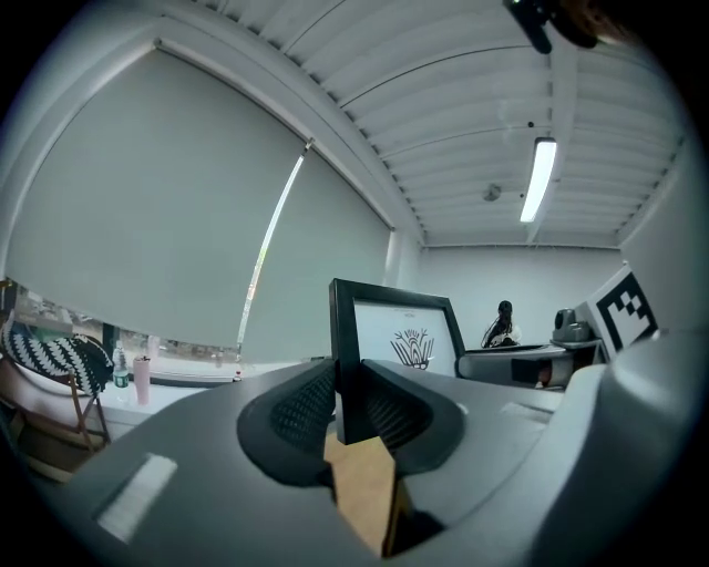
Prompt: Can you see whether point (307, 340) or point (227, 165) is farther from the camera? Reply in plain English.
Response: Point (307, 340) is further.

Prompt: Can you see whether point (358, 246) or point (411, 287) is farther from the camera? Reply in plain English.
Response: Point (411, 287) is further.

Prompt: Can you see whether point (437, 173) or point (358, 143) is farther from the camera? Reply in plain English.
Response: Point (437, 173) is further.

Prompt: How far from the camera would you say point (444, 205) is? Reply in plain English.
Response: Depth: 216 centimeters.

Prompt: Determine the distance from point (227, 165) to point (411, 287). Reply in plain English.
Response: roughly 286 centimeters

Prompt: How distant is point (444, 205) from point (307, 340)? Reply in plain English.
Response: Looks like 254 centimeters.

Prompt: Say how far point (358, 143) is from point (437, 173). Reply in plain English.
Response: I get 100 centimeters.

